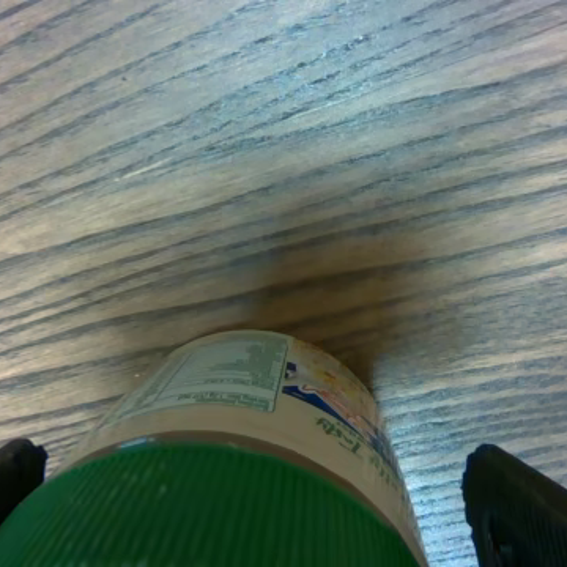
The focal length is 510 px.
The lateral move that lines the hand up with the jar at (226, 386) is 7 mm to the left.
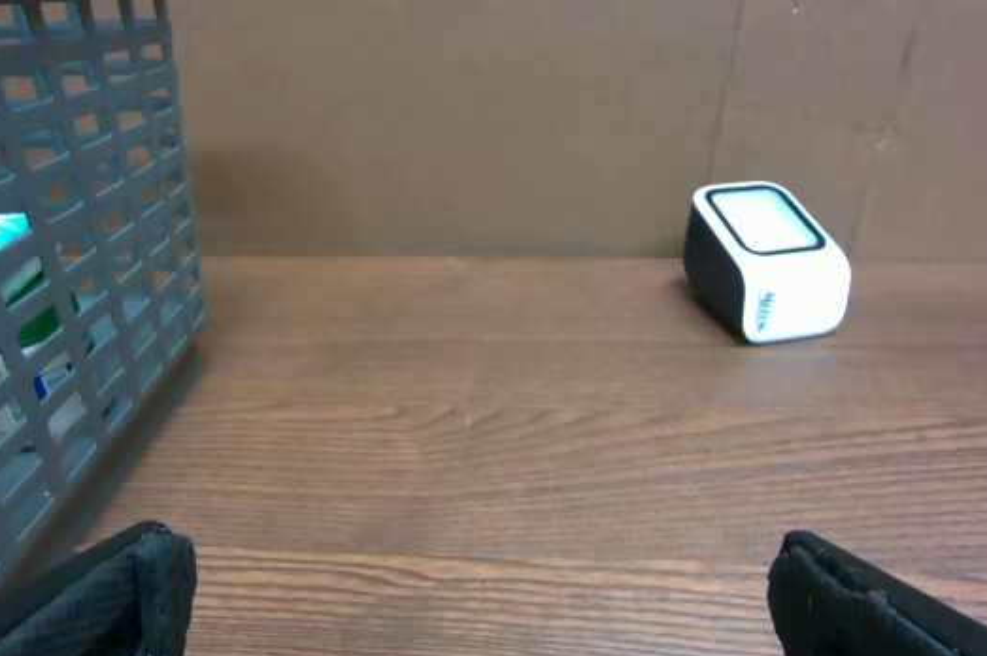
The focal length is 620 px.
The lateral move that lines the hand up with the white scanner is 216 mm to the right.
